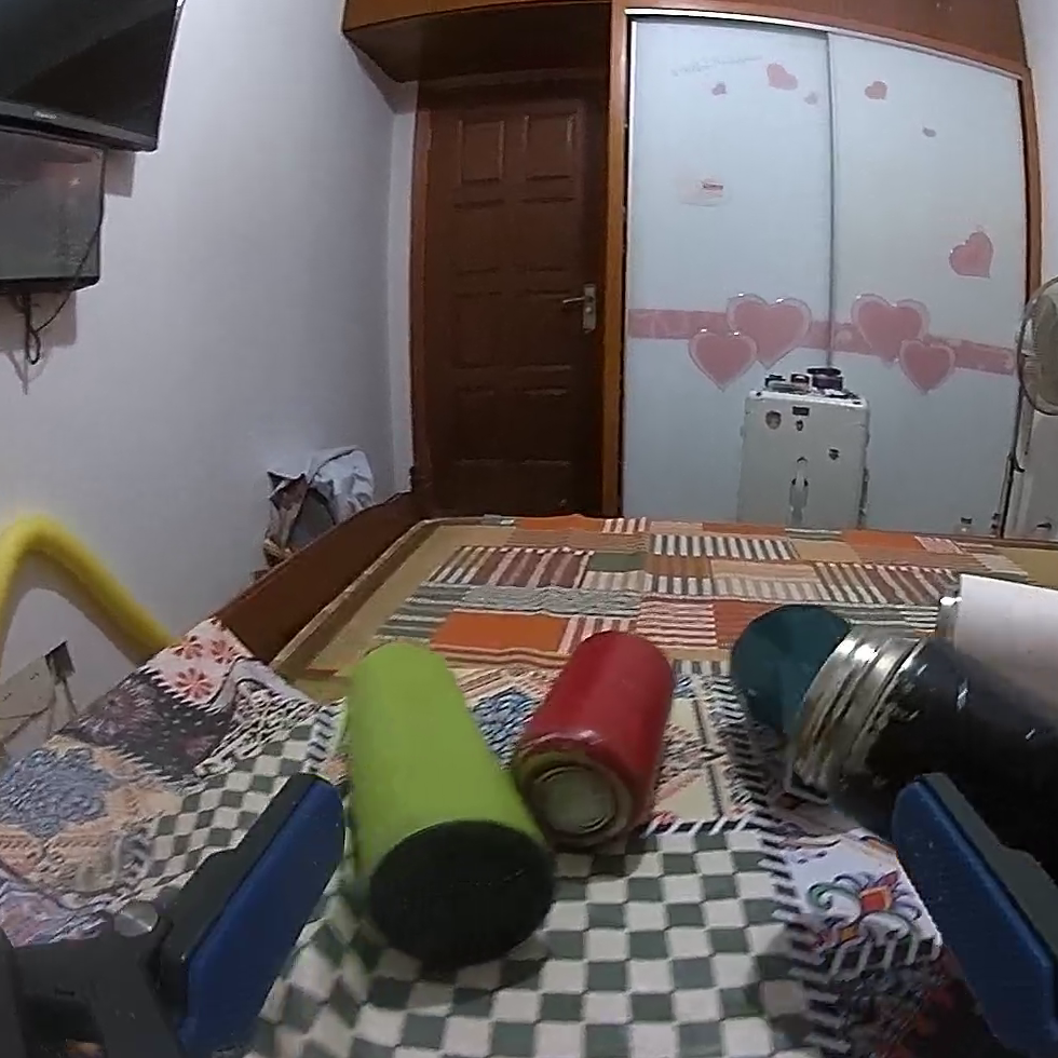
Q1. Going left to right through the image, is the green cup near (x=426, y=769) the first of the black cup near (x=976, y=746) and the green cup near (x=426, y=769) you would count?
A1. Yes

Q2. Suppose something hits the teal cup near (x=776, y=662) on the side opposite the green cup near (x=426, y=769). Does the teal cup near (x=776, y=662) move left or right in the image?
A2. Left

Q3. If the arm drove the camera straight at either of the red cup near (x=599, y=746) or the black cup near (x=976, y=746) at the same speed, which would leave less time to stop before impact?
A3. The black cup

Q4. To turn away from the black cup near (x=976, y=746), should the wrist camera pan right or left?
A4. Left

